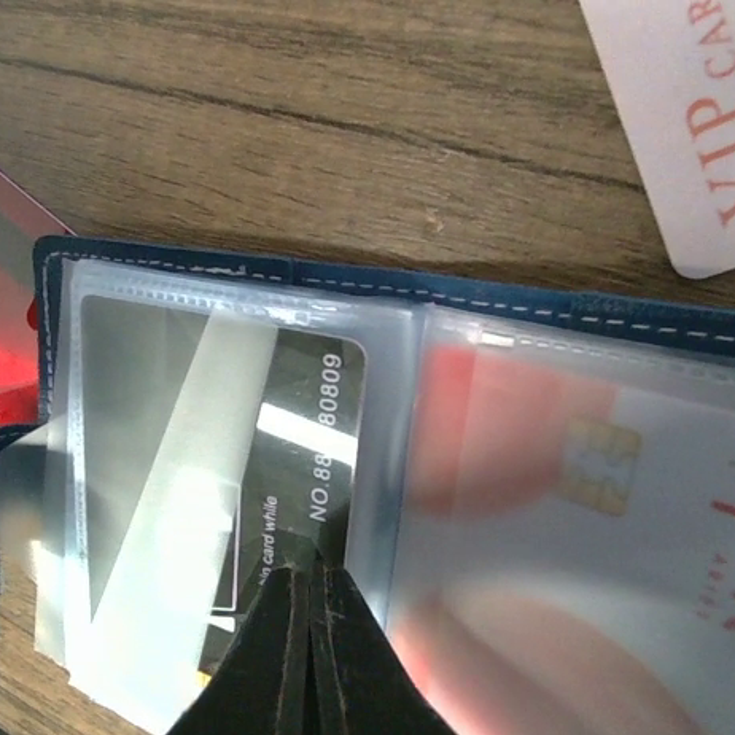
If the arm is centered on the white VIP card at (715, 129) and needs to be centered on the dark grey credit card at (304, 420), does it move left or right in the camera view? -> left
Looking at a see-through print of this image from behind, is the dark grey credit card at (304, 420) to the right or left of the white VIP card at (715, 129)? -> right
